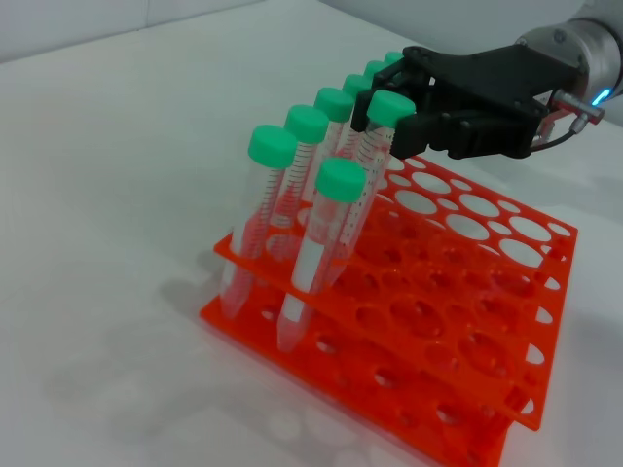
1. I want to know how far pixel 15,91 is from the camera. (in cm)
45.0cm
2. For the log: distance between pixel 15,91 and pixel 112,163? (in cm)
11.0cm
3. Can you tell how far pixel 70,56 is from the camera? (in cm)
52.0cm
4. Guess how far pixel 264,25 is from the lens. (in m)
0.743m
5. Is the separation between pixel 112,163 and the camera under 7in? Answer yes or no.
no
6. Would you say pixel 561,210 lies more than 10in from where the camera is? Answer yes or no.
yes
